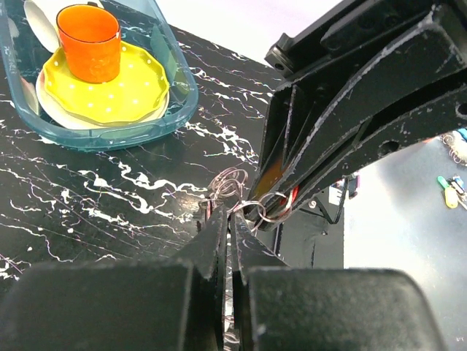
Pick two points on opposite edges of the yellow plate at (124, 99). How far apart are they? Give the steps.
Actual size ≈ 19.0 cm
Edge pixels: (45, 89), (165, 78)
Apparent size = √((165 - 45)² + (89 - 78)²) = 121 px
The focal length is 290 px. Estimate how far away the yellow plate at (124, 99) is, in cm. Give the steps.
Depth = focal length · actual size / apparent size = 290 · 19.0 / 121 = 45.5 cm
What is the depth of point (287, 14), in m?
0.647
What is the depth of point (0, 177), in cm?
38.6
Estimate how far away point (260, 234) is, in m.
0.101
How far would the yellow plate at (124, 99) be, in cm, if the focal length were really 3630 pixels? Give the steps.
Depth = focal length · actual size / apparent size = 3630 · 19.0 / 121 = 570.0 cm
